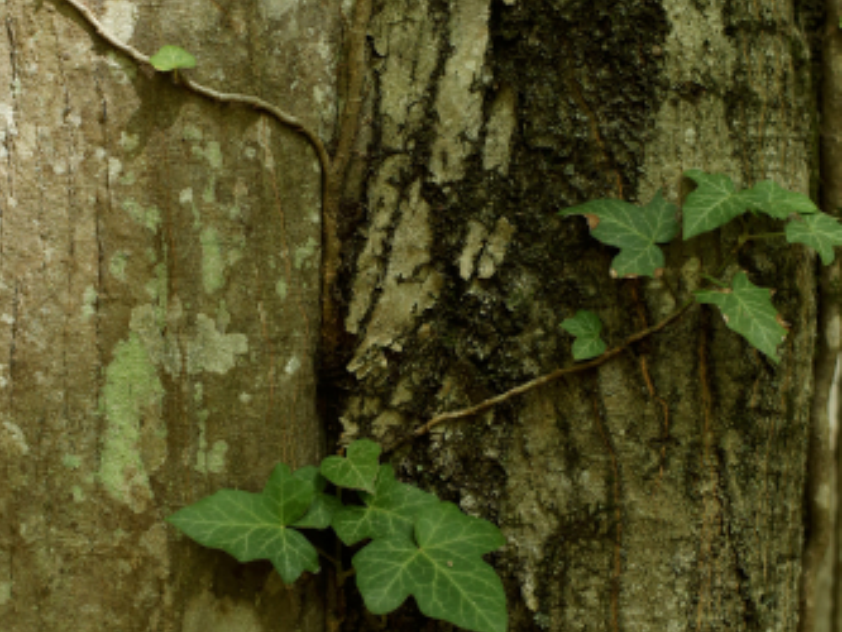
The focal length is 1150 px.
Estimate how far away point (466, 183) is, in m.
0.405
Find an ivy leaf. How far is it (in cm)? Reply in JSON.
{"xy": [438, 572], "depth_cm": 38.2}
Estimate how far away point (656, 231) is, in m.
0.395
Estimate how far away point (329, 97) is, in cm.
41.2
